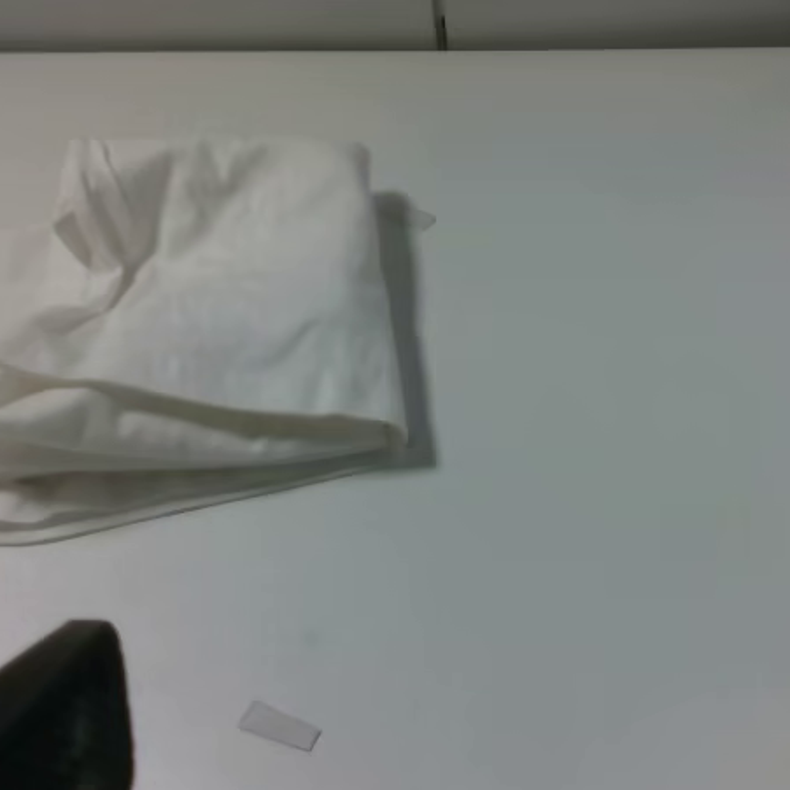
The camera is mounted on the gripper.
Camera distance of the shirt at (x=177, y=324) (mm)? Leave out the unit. 460
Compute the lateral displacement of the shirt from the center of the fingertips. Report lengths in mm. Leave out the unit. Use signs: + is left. +138
